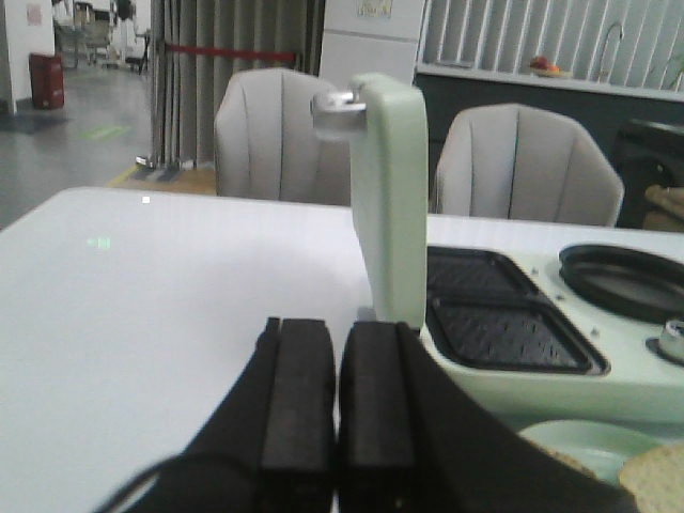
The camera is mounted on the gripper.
**Need the camera-distance difference: point column 607, row 310 minus point column 6, row 440. Measure in meters. Roughly is fine.**
0.15 m

**Need the camera-distance difference: point column 306, row 129 minus point column 1, row 253. Measure in meters. Roughly is fine.**
1.11 m

**Need the camera-distance difference: point column 239, row 188 minus point column 314, row 372. Measure in meters. Roughly is fine.**
1.54 m

